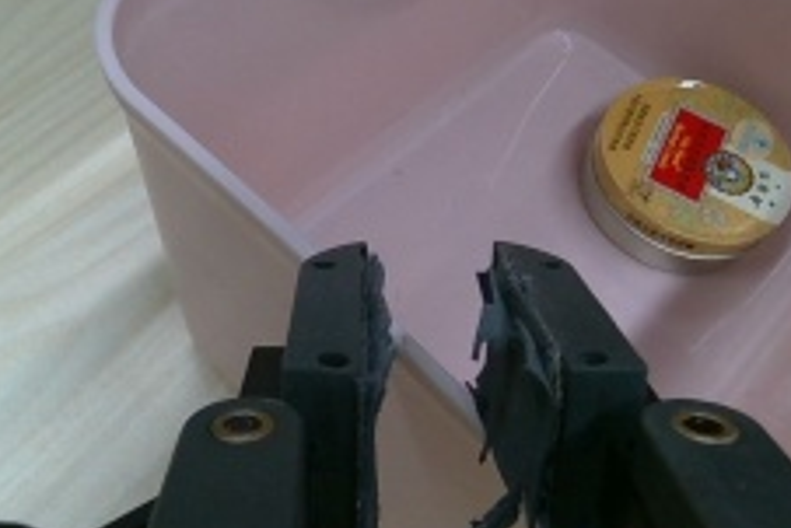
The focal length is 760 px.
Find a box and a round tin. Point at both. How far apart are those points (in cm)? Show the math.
Box: at (376, 36), depth ≈ 21.9 cm
Round tin: at (691, 166), depth ≈ 25.8 cm
Offset in the image plane ≈ 11.2 cm
Depth offset = 25.8 - 21.9 = 3.9 cm
Total distance = √(offset in the image plane² + depth offset²) = √(11.2² + 3.9²) = 11.9 cm
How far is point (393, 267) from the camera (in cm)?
25.5
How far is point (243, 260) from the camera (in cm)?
12.2
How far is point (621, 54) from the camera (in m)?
0.306
